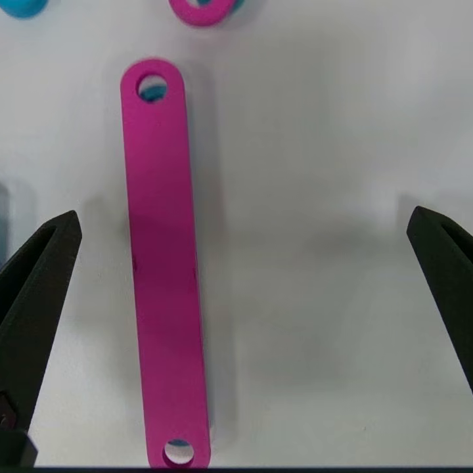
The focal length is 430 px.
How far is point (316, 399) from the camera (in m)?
0.14
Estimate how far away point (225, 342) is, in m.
0.14
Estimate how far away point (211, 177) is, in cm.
13.9
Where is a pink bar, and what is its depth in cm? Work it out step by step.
Position in the image: (164, 263)
Opposite edges: (133, 265), (197, 261)
Apparent span = sqrt((197 - 133)^2 + (265 - 261)^2) = 64 px
Physical span: about 1.9 cm
Distance from the camera = focal length * physical span / apparent span = 430 * 1.9 / 64 = 12.8 cm
